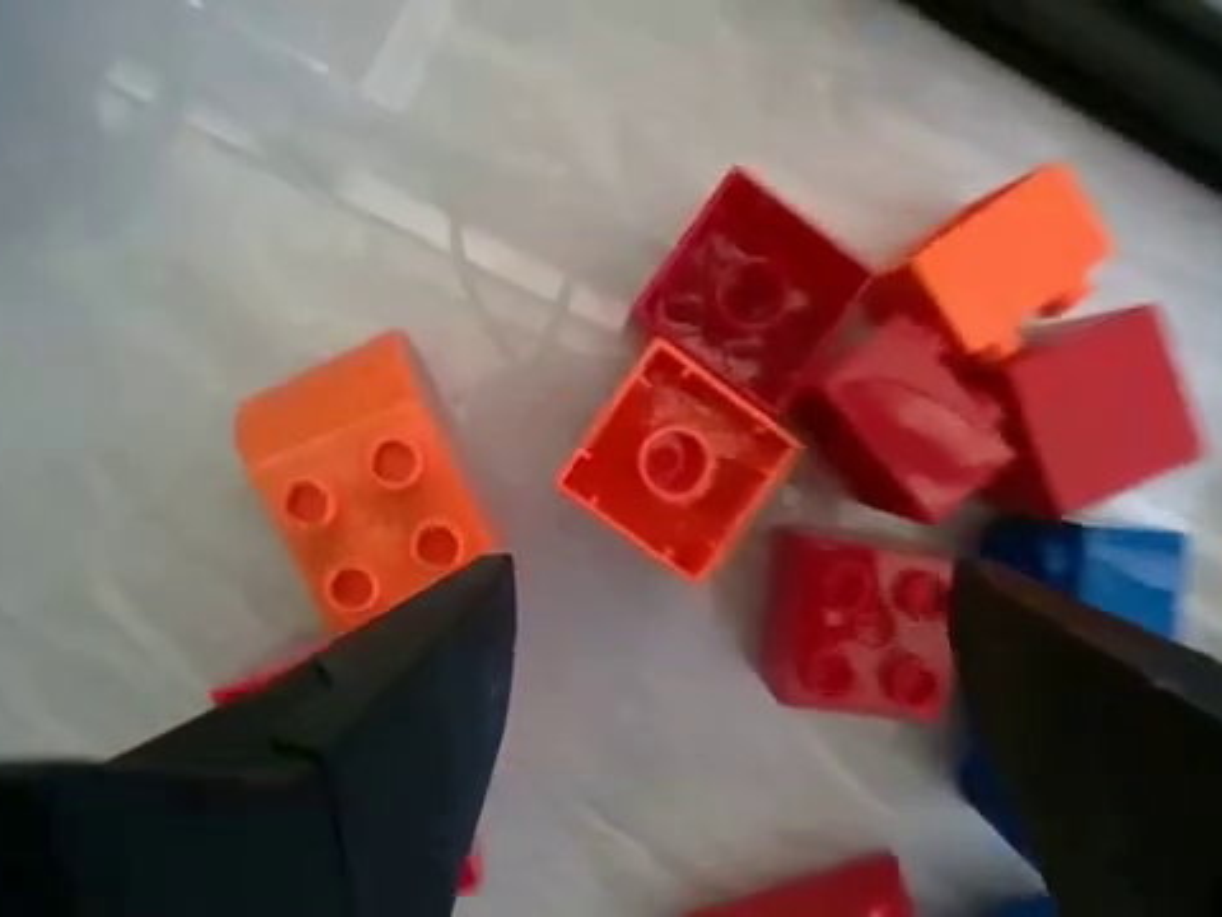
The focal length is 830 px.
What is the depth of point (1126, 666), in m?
0.073
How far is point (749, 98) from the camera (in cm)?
16.5
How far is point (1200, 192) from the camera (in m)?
0.172
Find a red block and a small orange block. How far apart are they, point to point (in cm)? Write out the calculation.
Red block: pixel (747, 296), depth ≈ 14.8 cm
Small orange block: pixel (673, 472), depth ≈ 14.5 cm
Gap in the image plane ≈ 3.4 cm
Depth gap = 14.8 - 14.5 = 0.3 cm
Distance = sqrt(gap in the image plane^2 + depth gap^2) = sqrt(3.4^2 + 0.3^2) = 3.4 cm
